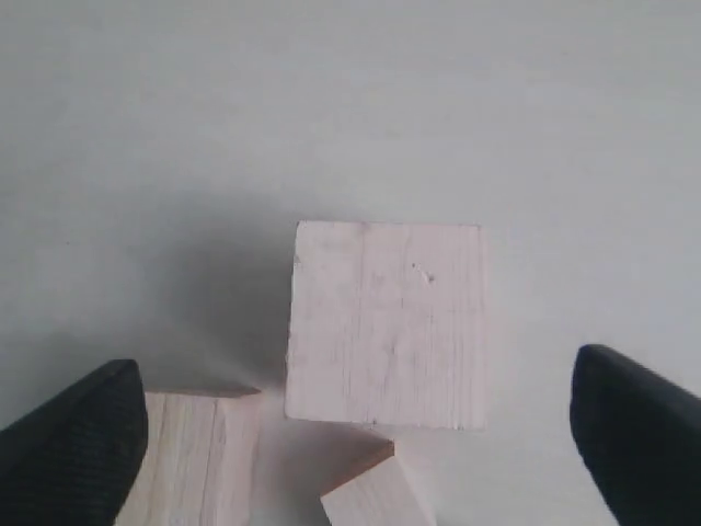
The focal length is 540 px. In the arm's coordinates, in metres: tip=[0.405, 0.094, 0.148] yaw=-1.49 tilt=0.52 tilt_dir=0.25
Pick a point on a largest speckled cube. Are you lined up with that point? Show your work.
Largest speckled cube: at (386, 323)
Where the gripper would land: (370, 365)
Error right in the picture ≈ 0.006 m
Error up in the picture ≈ 0.016 m
Picture right, in the arm's axes = (cos(yaw), sin(yaw)) = (cos(-1.49), sin(-1.49)) = (0.081, -0.997)
Picture up, in the arm's axes = (-sin(yaw), cos(yaw)) = (0.997, 0.081)
Move = error right × picture right + error up × picture up = 0.006 × (0.081, -0.997) + 0.016 × (0.997, 0.081) = (0.016, -0.005) m
New position = tip + move = (0.405, 0.094) + (0.016, -0.005) = (0.421, 0.089) m
Length of the move = √(0.016² + (-0.005)²) = 0.017 m
Lined up (within 0.02 m)? 0.017 < 0.02, so yes
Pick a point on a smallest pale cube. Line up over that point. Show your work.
Smallest pale cube: at (378, 499)
Where the gripper would land: (370, 365)
Error right in the picture ≈ 0.002 m
Error up in the picture ≈ -0.061 m
Picture right, in the arm's axes = (cos(yaw), sin(yaw)) = (cos(-1.49), sin(-1.49)) = (0.081, -0.997)
Picture up, in the arm's axes = (-sin(yaw), cos(yaw)) = (0.997, 0.081)
Move = error right × picture right + error up × picture up = 0.002 × (0.081, -0.997) + (-0.061) × (0.997, 0.081) = (-0.061, -0.007) m
New position = tip + move = (0.405, 0.094) + (-0.061, -0.007) = (0.344, 0.087) m
Length of the move = √((-0.061)² + (-0.007)²) = 0.061 m
Lined up already (within 0.02 m)? 0.061 ≥ 0.02, so no
